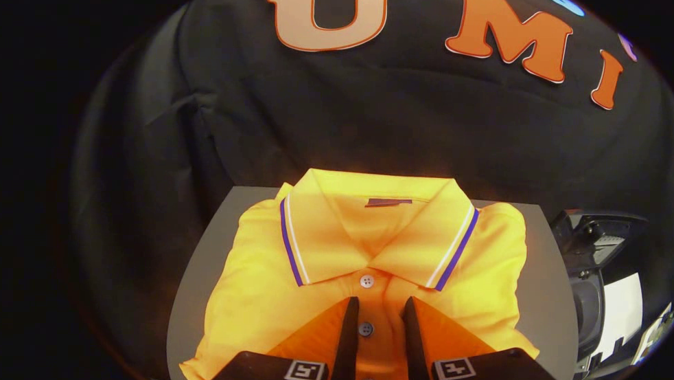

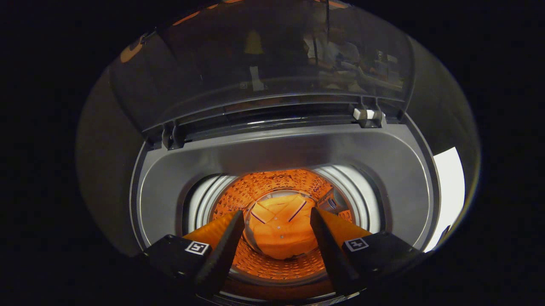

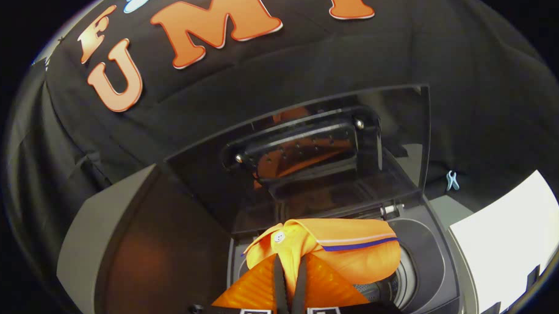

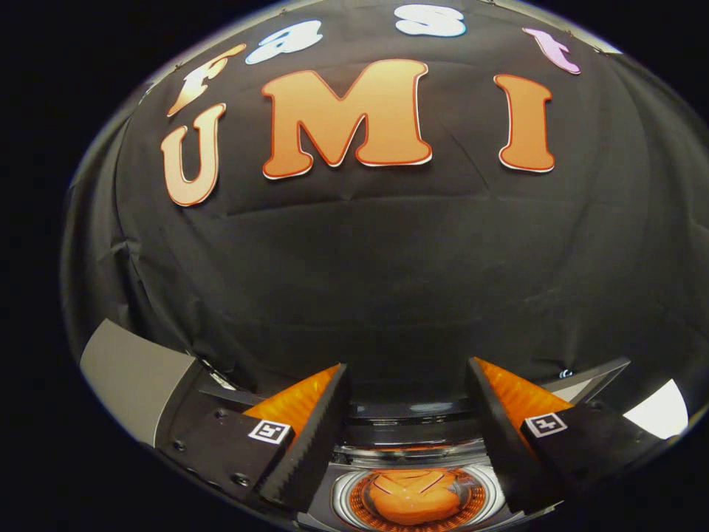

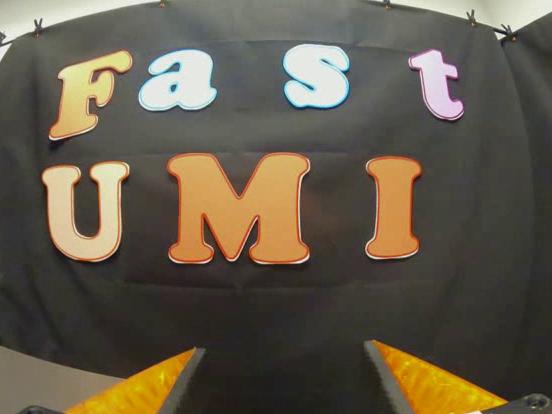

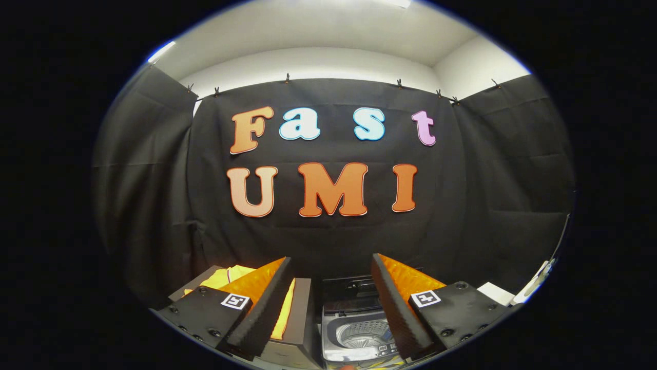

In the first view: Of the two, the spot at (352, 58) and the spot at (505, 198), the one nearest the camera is the spot at (352, 58).
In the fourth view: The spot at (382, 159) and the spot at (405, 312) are 43.3 centimeters apart.
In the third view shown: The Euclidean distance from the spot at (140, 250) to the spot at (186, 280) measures 9.6 centimeters.
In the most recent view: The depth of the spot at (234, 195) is 84.4 centimeters.
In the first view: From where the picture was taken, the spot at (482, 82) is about 40.8 centimeters away.
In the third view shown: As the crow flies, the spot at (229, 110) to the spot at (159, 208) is 47.7 centimeters.
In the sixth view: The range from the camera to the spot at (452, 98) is 101.0 centimeters.
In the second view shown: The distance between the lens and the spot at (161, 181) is 12.5 centimeters.
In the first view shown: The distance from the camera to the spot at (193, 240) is 60.3 centimeters.
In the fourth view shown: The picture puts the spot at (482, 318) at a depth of 59.0 centimeters.
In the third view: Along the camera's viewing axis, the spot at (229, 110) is 64.5 centimeters out.
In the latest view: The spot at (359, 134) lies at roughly 89.2 centimeters from the camera.
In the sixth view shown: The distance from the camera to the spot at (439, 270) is 94.3 centimeters.
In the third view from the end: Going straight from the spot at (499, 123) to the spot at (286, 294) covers 72.3 centimeters.
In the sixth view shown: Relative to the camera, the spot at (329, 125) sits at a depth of 88.5 centimeters.
